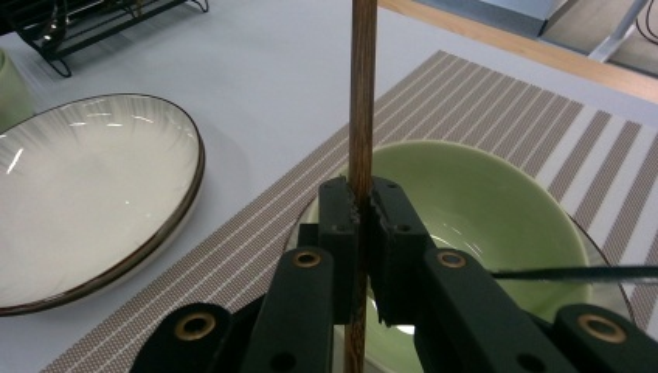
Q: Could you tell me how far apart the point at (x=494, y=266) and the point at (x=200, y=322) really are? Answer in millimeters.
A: 175
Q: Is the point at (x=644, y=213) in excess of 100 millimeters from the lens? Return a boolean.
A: True
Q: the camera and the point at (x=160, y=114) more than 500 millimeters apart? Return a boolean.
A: False
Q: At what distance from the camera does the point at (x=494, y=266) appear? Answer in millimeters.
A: 188
